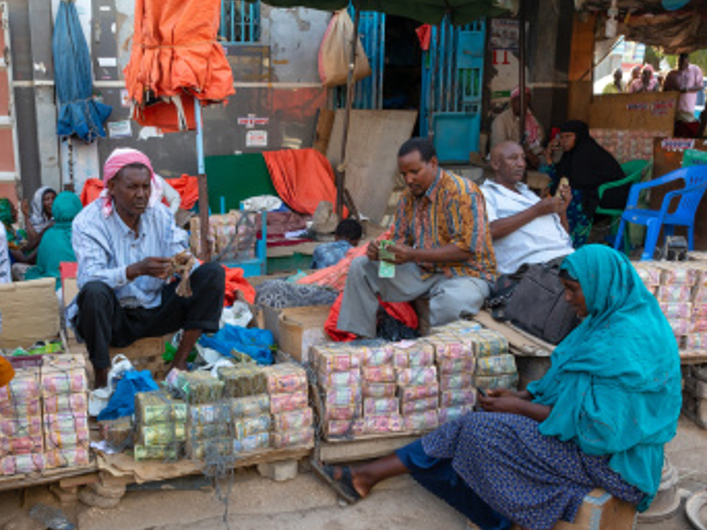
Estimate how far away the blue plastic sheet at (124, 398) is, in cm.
433.2
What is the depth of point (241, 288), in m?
6.574
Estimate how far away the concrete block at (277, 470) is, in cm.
416.8
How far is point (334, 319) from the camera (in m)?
5.020
